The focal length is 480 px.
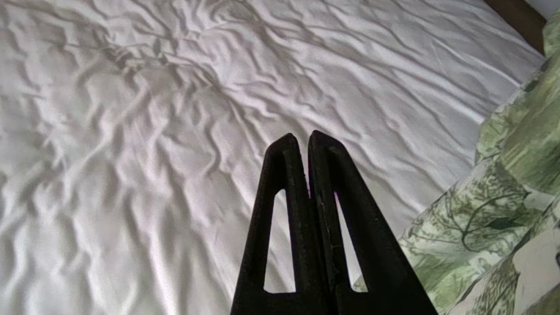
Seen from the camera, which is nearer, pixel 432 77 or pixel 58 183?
pixel 58 183

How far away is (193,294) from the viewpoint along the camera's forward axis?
1.578 feet

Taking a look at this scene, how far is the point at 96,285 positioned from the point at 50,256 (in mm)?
60

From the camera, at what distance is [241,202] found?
56.4 centimetres

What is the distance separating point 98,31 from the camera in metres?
0.696

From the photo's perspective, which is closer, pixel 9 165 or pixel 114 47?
pixel 9 165

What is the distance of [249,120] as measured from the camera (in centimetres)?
64.0

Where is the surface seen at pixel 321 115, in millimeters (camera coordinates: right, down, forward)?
(57, -59, 670)

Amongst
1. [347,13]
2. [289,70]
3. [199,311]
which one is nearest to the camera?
[199,311]

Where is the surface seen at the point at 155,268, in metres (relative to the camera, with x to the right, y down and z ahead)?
(-0.132, 0.118, 0.491)

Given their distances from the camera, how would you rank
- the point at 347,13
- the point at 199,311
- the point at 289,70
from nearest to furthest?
1. the point at 199,311
2. the point at 289,70
3. the point at 347,13

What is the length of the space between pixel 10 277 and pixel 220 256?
21.4 centimetres

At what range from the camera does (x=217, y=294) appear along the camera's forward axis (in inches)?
19.14

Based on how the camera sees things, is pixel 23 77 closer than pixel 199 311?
No

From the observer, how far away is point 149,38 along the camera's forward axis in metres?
0.707

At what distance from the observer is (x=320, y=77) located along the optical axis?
71.2 cm

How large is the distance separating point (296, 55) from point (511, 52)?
38.0 cm

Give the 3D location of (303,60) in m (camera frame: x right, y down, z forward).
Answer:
(0.034, -0.148, 0.727)

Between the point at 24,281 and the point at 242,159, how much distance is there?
11.01 inches

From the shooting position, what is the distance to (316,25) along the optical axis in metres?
0.782

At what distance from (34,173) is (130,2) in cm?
34.4

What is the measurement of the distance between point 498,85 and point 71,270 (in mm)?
666

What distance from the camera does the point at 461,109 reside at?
712mm
